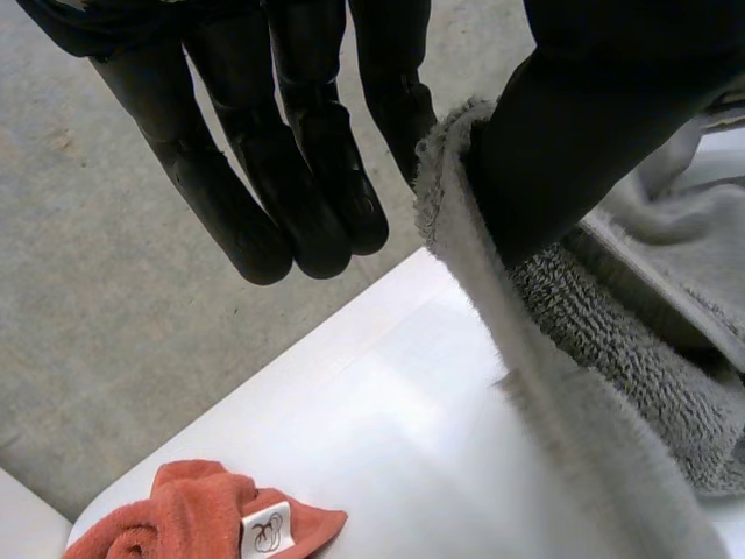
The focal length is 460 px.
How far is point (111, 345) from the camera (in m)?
0.636
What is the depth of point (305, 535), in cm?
35.1
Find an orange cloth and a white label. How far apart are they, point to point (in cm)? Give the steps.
Orange cloth: pixel (190, 517), depth ~ 33.6 cm
White label: pixel (268, 536), depth ~ 33.7 cm
Difference in the image plane ~ 5.9 cm
Depth difference = 33.7 - 33.6 = 0.1 cm
Straight-line distance = sqrt(difference in the image plane**2 + depth difference**2) = sqrt(5.9**2 + 0.1**2) = 5.9 cm
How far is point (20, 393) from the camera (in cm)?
60.3
